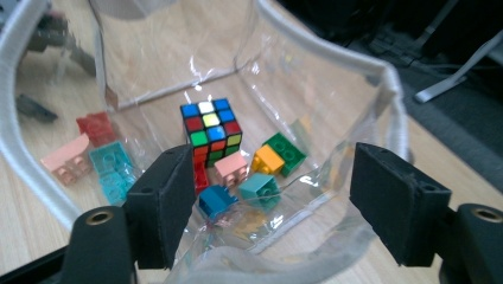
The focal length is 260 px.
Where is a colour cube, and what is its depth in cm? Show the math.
Pixel: (214, 131)
Edges: (205, 101), (220, 157)
Span in pixels = sqrt((220 - 205)^2 + (157 - 101)^2) = 58 px
Real span ≈ 6.5 cm
Distance = focal length * real span / span in pixels = 260 * 6.5 / 58 = 29.1 cm
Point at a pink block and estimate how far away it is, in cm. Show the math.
Pixel: (231, 166)
Edges: (217, 178), (245, 163)
Span in pixels = sqrt((245 - 217)^2 + (178 - 163)^2) = 32 px
Real span ≈ 3.5 cm
Distance = focal length * real span / span in pixels = 260 * 3.5 / 32 = 28.4 cm
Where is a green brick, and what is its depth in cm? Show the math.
Pixel: (294, 156)
Edges: (269, 140), (296, 167)
Span in pixels = sqrt((296 - 269)^2 + (167 - 140)^2) = 38 px
Real span ≈ 4.8 cm
Distance = focal length * real span / span in pixels = 260 * 4.8 / 38 = 32.8 cm
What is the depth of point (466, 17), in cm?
155.5
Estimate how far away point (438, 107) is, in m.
1.492
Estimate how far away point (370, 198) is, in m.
0.087
